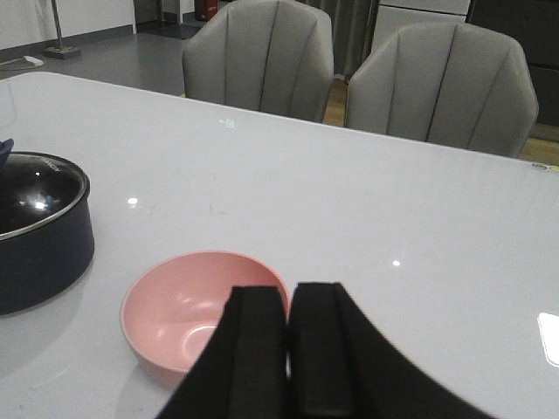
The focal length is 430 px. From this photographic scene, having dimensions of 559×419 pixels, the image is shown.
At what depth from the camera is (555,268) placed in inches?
20.58

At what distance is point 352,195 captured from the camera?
643 millimetres

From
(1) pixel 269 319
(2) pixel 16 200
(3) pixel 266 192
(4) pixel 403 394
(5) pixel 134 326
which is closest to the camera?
(4) pixel 403 394

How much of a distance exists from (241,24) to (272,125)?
2.064 feet

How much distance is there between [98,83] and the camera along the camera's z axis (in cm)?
102.2

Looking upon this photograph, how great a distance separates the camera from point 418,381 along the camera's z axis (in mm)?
73

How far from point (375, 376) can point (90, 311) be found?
398 mm

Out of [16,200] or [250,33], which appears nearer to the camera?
[16,200]

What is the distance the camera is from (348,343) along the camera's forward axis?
0.284 ft

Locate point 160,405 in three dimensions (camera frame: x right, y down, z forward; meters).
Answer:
(-0.090, 0.159, 0.335)

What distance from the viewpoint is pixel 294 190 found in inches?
25.28

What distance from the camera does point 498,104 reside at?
111.6cm

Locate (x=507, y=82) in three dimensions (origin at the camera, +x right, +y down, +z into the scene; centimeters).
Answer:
(58.2, -29.6, 109.9)

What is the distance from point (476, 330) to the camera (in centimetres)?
42.6

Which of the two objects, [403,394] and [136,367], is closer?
[403,394]

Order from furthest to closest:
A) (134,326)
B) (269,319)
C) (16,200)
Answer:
(16,200)
(134,326)
(269,319)

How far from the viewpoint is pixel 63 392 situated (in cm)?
33.9

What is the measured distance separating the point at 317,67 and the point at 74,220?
97.3 centimetres

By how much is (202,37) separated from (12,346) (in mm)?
1134

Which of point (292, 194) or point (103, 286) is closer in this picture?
point (103, 286)

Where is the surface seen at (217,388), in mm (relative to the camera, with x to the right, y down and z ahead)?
(-10, 32, 73)

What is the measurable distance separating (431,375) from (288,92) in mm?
1090

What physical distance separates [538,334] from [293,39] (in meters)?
1.098
